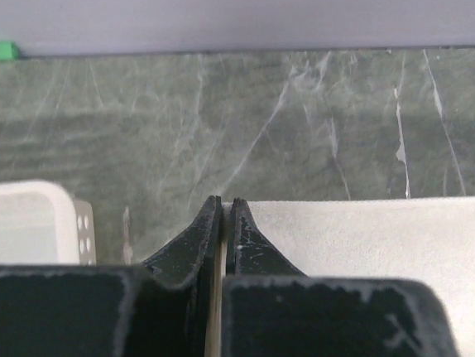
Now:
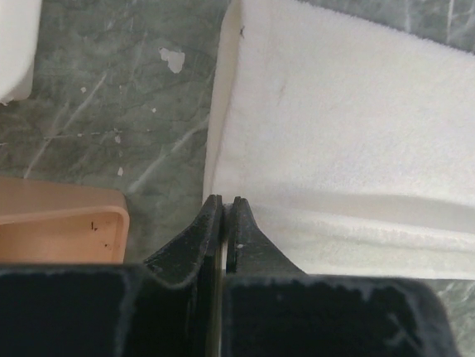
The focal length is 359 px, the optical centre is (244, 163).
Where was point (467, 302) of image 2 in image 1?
out of view
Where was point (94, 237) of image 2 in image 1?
out of view
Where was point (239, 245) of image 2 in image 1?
on the gripper
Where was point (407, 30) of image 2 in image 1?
hidden
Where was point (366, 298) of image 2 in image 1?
on the gripper
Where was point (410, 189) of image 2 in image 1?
out of view
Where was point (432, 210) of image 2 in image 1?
out of view
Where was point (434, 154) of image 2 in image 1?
out of view
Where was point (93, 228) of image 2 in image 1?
out of view
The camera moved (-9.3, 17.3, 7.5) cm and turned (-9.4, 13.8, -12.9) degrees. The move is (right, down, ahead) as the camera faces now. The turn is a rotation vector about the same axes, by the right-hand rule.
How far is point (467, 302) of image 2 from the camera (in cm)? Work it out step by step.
In image 1: out of view, so can't triangulate
Depth by eye ≈ 27.2 cm
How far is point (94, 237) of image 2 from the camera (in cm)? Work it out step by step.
In image 1: out of view, so can't triangulate
Depth by eye ≈ 17.1 cm
